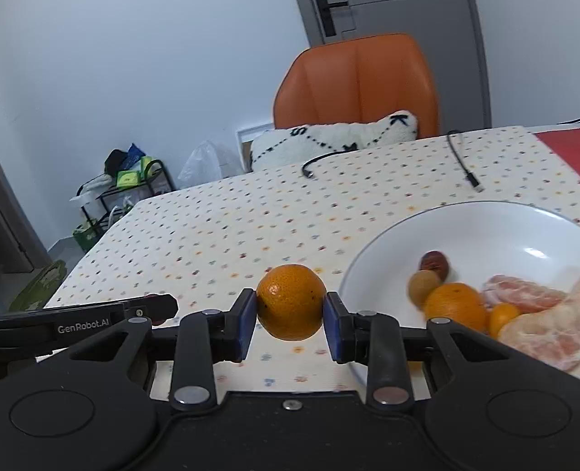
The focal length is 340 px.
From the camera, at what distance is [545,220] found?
0.219m

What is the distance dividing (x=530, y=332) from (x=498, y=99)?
166.0 centimetres

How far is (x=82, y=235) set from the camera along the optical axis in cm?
201.0

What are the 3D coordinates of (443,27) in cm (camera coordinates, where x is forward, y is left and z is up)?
(131.5, -75.8, 101.2)

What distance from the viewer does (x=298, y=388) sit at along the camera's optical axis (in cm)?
21.6

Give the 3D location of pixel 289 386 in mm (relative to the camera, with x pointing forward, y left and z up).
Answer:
(220, 1, -105)

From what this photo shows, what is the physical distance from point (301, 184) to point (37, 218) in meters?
2.737

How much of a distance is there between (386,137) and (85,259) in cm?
68.3

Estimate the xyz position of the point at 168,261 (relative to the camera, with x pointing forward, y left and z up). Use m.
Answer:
(0.404, 0.151, -0.033)

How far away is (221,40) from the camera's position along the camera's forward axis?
1.505 meters

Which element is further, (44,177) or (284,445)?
(44,177)

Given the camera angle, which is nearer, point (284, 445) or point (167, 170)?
point (284, 445)

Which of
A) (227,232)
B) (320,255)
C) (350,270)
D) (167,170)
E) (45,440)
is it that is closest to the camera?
(45,440)

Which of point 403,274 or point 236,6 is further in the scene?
point 236,6

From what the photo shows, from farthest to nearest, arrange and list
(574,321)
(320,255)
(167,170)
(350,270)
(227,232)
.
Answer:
1. (167,170)
2. (227,232)
3. (320,255)
4. (350,270)
5. (574,321)

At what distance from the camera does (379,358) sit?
0.244 ft

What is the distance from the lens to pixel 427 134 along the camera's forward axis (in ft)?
2.407

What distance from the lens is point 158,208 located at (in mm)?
562

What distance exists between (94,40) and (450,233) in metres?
2.133

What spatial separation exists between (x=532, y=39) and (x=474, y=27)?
20.03 inches

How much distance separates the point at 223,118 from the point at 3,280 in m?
2.676

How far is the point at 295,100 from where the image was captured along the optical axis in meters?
0.919

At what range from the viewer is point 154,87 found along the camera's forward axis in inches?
65.84
